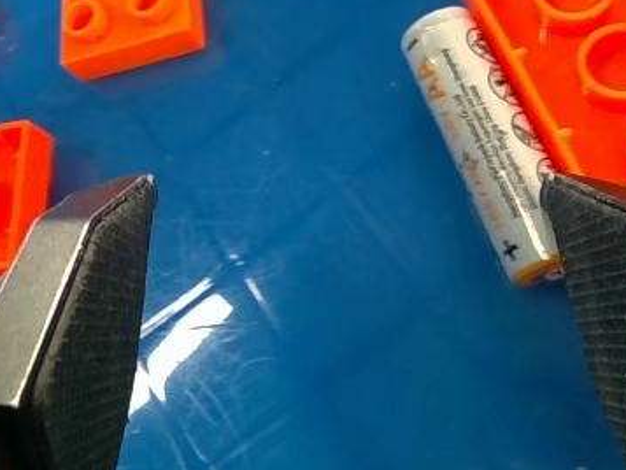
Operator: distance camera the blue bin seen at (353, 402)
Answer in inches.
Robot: 5 in
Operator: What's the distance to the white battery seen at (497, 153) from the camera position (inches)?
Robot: 5 in
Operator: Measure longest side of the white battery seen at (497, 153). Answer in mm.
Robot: 51 mm
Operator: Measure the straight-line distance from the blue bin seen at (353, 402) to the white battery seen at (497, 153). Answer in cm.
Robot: 5 cm
